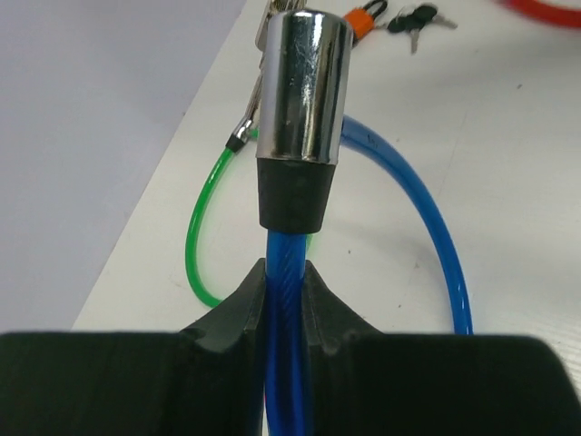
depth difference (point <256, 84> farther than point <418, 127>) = 17.5 cm.
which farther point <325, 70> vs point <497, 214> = Point <497, 214>.
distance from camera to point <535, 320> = 22.5 cm.
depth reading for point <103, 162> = 51.8 cm.
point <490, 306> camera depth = 24.2 cm.
